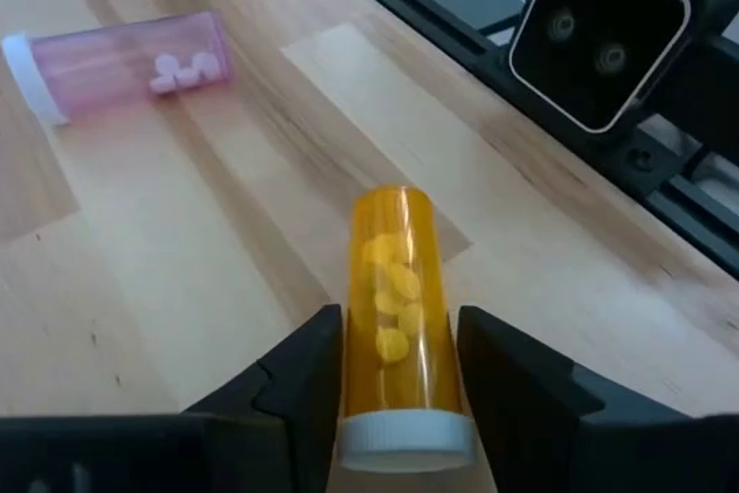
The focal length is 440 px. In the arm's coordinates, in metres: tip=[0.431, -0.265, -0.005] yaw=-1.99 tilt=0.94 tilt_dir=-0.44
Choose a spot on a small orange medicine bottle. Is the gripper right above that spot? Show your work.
Small orange medicine bottle: pixel (407, 430)
Spot straight below the gripper: (400, 327)
Offset right in the image ≈ -0.002 m
Offset up in the image ≈ -0.027 m
Image right, in the arm's axes = (cos(yaw), sin(yaw)) = (cos(-1.99), sin(-1.99)) = (-0.407, -0.913)
Image up, in the arm's axes = (-sin(yaw), cos(yaw)) = (0.913, -0.407)
Move = offset right · image right + offset up · image up = -0.002 · (-0.407, -0.913) + (-0.027) · (0.913, -0.407) = (-0.024, 0.013) m
Target = tip + move = (0.431, -0.265) + (-0.024, 0.013) = (0.407, -0.252) m
Length of the move = √((-0.024)² + 0.013²) = 0.027 m
Lined up (within 0.02 m)? 0.027 ≥ 0.02, so no
